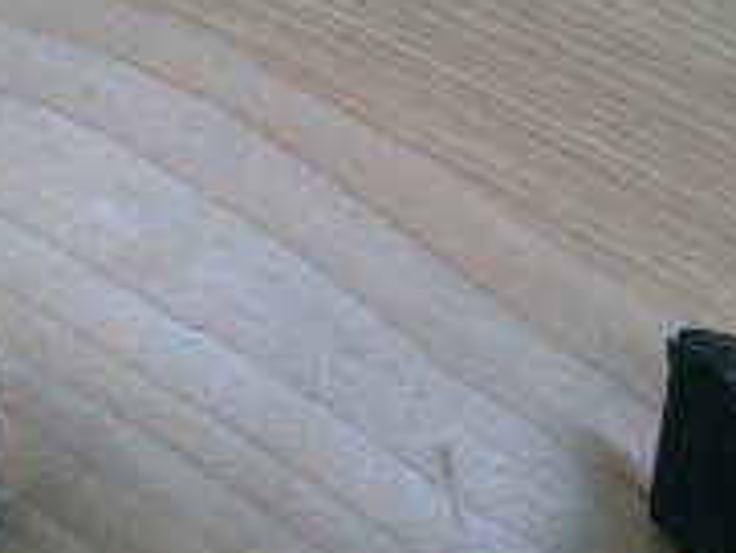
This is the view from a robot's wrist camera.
Compared to point (473, 225), how much farther from the lens is point (494, 22)? Use cm.

2.2 centimeters

Compared to point (148, 502), how much farther from the lens is point (705, 6)? Use cm.

5.6 centimeters

Compared to point (433, 221), how much farther from the lens is point (453, 34)? Use cm.

2.0 centimeters

What's the length of the vector from point (453, 34) to point (705, 6)? Use cm.

4.3 centimeters

Quick sanity check: point (156, 319) more than 6 centimeters out from the camera? Return a boolean.

True

